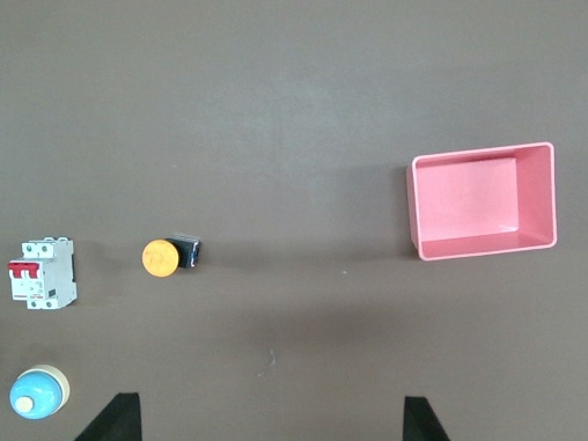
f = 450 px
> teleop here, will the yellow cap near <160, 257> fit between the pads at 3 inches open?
yes
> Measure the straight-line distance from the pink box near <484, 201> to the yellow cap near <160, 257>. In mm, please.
The distance is about 372 millimetres.
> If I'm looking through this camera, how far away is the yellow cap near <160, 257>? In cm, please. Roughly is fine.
That's 46 centimetres.
